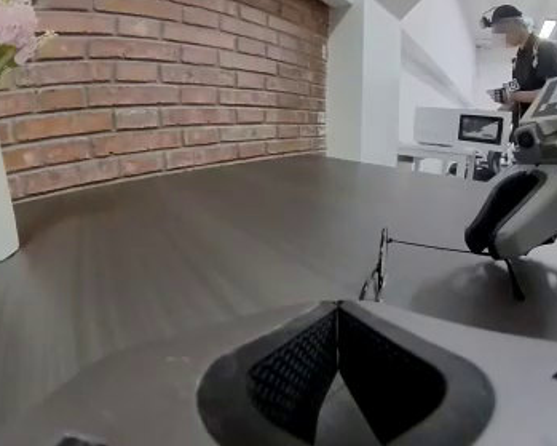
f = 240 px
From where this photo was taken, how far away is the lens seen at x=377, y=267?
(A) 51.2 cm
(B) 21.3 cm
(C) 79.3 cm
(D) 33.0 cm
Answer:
B
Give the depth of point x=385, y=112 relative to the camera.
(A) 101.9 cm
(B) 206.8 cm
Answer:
A
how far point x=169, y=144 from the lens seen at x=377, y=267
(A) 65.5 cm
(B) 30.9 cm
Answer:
A
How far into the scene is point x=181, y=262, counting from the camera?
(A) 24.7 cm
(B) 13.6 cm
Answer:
A
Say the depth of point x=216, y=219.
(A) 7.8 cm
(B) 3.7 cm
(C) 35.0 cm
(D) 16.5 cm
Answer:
C
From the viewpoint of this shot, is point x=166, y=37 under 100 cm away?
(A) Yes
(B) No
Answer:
A
